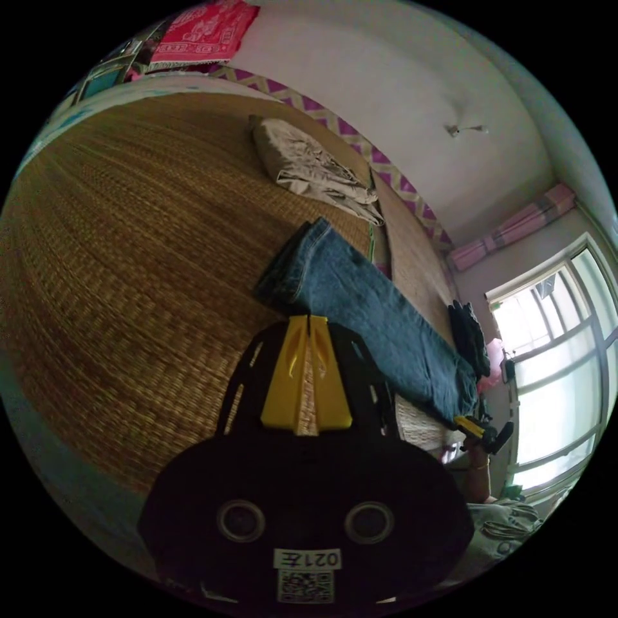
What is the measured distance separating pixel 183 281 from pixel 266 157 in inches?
11.75

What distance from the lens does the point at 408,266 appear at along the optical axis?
61.4cm

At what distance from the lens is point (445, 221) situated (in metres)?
1.606

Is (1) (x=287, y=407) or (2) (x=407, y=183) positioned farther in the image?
(2) (x=407, y=183)

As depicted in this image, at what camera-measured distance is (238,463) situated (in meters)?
0.042

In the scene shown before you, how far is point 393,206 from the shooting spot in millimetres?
977

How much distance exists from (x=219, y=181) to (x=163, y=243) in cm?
15.2

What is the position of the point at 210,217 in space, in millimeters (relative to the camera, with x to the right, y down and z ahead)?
(-128, -123, 189)

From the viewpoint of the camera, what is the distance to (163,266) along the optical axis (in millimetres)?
140

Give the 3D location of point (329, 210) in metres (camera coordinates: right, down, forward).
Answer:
(0.038, -0.234, 0.365)

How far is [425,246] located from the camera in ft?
3.818

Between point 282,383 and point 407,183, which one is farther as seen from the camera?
point 407,183

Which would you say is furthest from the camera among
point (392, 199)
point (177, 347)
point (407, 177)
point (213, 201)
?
point (407, 177)

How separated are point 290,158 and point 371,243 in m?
0.275

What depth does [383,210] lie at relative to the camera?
2.432ft

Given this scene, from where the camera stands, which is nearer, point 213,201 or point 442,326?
point 213,201

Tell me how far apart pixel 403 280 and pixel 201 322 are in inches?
21.62

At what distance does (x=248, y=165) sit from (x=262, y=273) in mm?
256

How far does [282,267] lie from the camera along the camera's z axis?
0.696ft

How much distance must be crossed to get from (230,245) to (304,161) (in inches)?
12.51

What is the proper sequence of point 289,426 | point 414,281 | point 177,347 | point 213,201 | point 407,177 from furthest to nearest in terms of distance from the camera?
point 407,177 > point 414,281 > point 213,201 > point 177,347 > point 289,426

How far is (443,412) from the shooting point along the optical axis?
0.397 m

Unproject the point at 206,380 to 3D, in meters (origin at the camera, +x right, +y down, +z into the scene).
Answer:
(-0.089, 0.055, 0.133)
